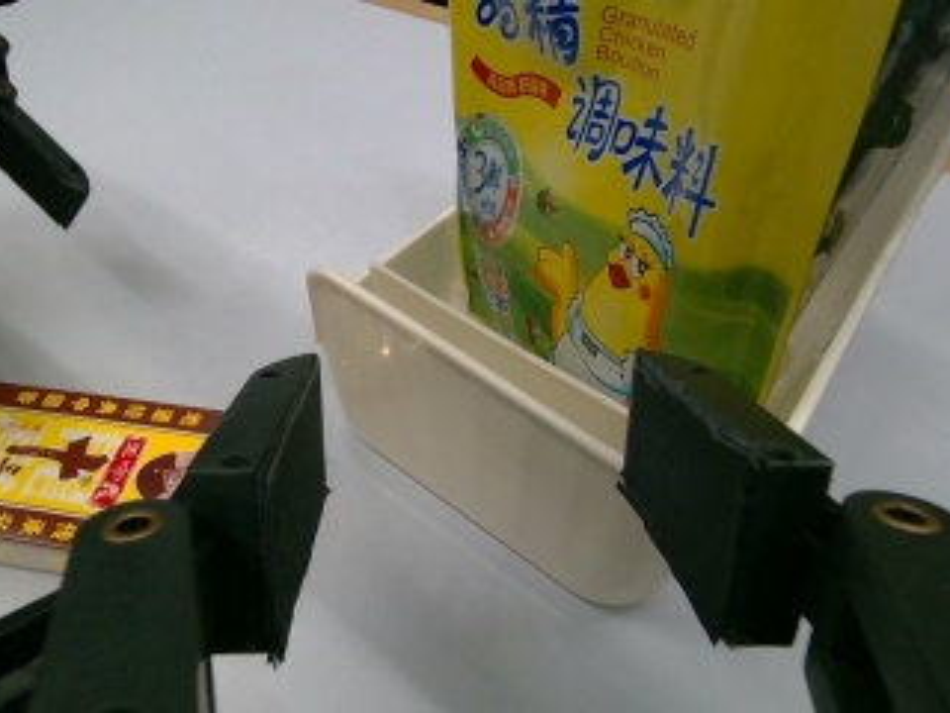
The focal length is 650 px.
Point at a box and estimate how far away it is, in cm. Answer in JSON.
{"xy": [51, 453], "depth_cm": 22.0}
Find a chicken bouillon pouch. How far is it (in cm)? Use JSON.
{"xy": [657, 114], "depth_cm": 13.8}
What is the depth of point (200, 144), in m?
0.402
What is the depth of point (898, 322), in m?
0.291
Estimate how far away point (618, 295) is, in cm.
16.4
